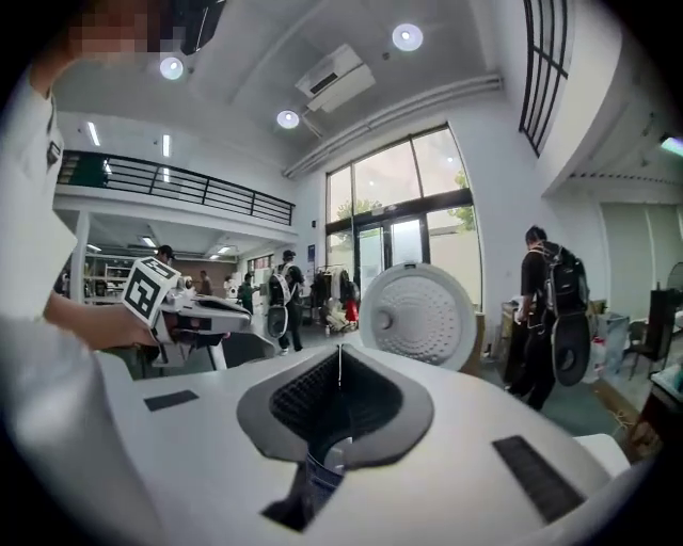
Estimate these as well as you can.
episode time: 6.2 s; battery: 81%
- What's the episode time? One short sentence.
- The episode time is 6.2 s.
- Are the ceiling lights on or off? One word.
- On
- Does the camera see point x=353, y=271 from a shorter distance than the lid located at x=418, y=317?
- no
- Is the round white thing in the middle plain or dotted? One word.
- Dotted
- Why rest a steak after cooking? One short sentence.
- Resting helps the steak keep its juices when it is cut.
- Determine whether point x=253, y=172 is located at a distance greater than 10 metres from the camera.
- no
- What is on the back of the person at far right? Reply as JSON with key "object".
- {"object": "backpack"}
